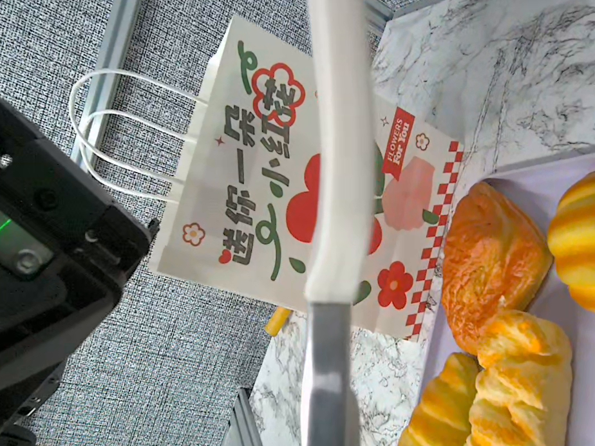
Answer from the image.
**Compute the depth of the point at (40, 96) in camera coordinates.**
about 712 millimeters

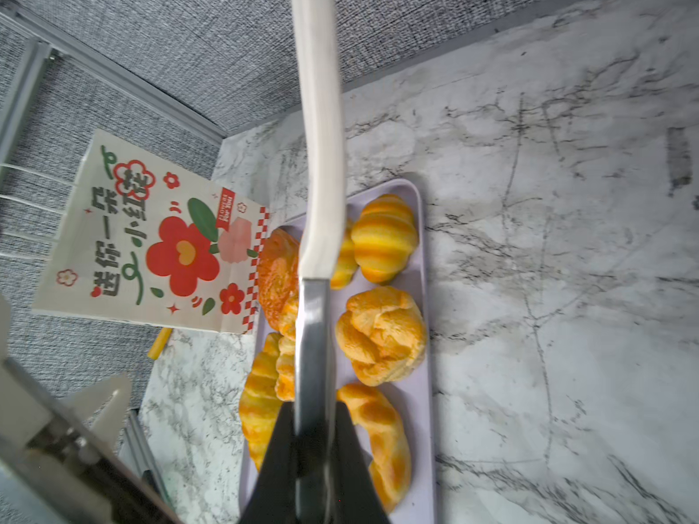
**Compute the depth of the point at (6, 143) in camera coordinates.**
about 504 millimeters

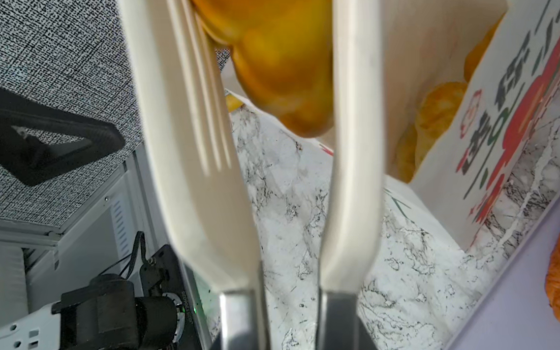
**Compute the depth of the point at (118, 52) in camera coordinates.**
about 512 millimeters

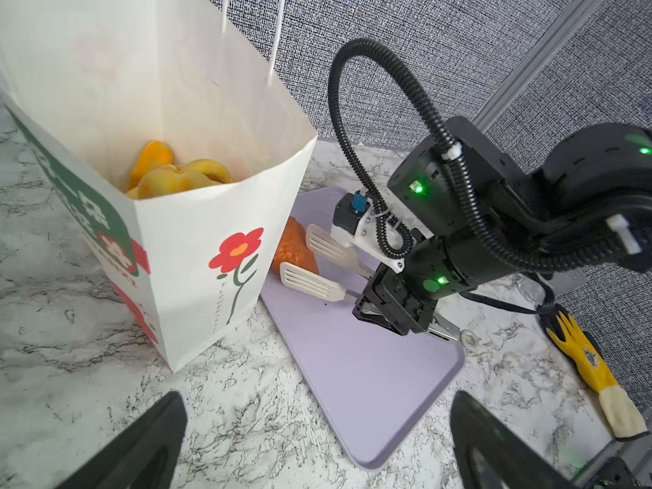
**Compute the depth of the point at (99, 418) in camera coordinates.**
about 252 millimeters

